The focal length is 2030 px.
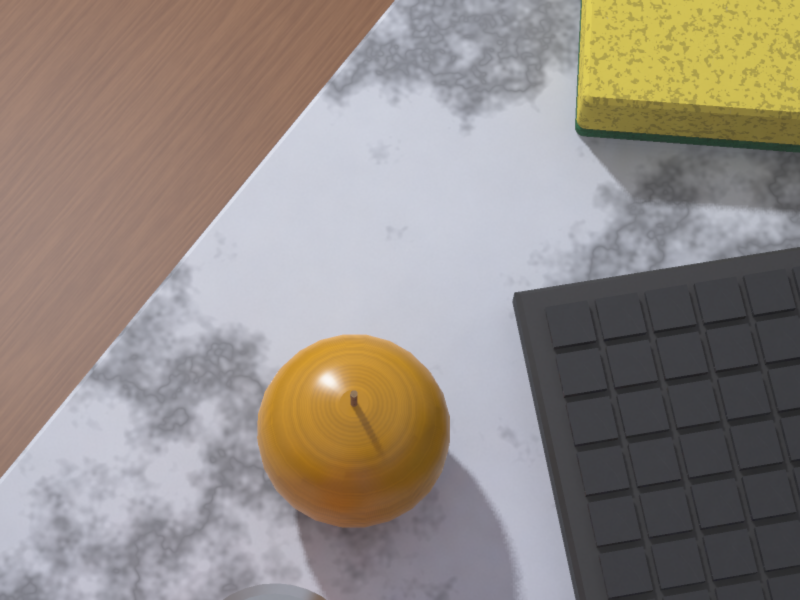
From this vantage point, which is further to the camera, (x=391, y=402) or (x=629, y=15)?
(x=629, y=15)

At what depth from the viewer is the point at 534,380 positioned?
0.746m

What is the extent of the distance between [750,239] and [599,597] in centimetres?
15.8

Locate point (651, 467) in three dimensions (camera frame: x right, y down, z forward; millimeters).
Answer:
(91, 60, 730)

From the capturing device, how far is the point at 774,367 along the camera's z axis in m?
0.748

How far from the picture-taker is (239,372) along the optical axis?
75.7cm

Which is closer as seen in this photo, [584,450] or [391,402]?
[391,402]

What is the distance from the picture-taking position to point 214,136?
1.628 m

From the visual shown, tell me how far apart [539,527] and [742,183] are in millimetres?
161

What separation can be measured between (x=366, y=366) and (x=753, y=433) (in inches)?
5.82

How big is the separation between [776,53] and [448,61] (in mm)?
129

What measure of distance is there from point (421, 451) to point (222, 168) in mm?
949

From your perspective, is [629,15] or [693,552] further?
[629,15]

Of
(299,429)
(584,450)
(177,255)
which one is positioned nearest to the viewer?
(299,429)

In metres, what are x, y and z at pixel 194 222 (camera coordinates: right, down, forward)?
(-0.162, -0.061, 1.600)

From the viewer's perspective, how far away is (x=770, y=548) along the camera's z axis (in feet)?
2.363

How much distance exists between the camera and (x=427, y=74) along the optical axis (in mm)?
804

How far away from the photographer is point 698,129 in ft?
2.564

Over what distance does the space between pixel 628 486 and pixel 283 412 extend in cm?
12.9

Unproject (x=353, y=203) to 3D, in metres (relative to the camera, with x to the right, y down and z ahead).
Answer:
(-0.018, -0.037, 0.783)

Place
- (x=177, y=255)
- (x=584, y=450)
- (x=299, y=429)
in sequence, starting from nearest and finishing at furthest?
1. (x=299, y=429)
2. (x=584, y=450)
3. (x=177, y=255)

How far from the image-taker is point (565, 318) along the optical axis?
75.0 centimetres

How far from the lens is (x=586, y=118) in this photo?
30.71 inches
